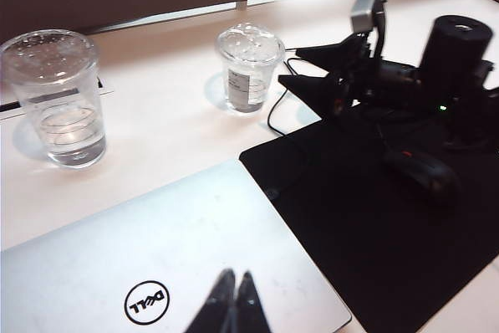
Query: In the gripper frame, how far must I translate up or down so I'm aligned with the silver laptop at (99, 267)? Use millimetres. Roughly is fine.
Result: 216 mm down.
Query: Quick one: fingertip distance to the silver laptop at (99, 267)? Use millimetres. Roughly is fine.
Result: 334 mm.
